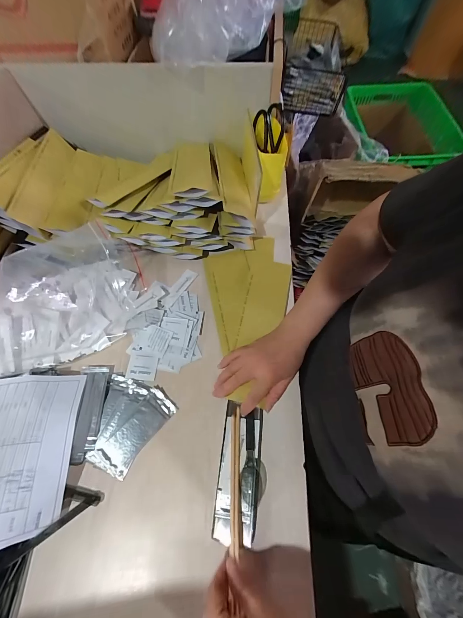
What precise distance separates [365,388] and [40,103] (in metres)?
0.81

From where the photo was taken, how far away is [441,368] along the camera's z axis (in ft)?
0.67

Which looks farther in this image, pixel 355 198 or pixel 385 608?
pixel 355 198

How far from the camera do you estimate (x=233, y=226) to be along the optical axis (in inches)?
19.31

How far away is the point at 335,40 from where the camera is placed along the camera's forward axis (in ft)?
2.05

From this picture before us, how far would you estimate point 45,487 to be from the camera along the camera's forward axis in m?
0.34

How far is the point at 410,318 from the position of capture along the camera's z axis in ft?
0.76

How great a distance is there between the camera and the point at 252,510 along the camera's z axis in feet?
1.15

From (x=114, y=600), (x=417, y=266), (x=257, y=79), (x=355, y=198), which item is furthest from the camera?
(x=355, y=198)

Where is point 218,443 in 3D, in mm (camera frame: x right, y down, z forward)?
(-20, 207, 398)

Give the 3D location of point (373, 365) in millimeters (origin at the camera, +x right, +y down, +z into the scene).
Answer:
(141, 56, 255)

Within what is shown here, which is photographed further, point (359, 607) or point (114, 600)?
point (359, 607)

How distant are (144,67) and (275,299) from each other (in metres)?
0.53

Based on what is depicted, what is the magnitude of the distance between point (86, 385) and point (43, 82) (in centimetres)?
61.8

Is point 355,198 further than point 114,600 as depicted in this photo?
Yes

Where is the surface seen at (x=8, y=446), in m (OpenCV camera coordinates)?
(-0.297, 0.182, 0.342)

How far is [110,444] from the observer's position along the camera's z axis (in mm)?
382

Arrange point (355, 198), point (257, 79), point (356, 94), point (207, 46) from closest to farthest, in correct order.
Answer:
point (207, 46) → point (257, 79) → point (355, 198) → point (356, 94)

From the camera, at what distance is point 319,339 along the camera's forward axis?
0.40 m

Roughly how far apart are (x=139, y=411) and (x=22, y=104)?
0.68 meters

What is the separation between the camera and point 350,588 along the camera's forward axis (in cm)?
78.2

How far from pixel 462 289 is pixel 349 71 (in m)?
2.58

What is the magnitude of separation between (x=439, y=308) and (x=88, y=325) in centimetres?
49.1
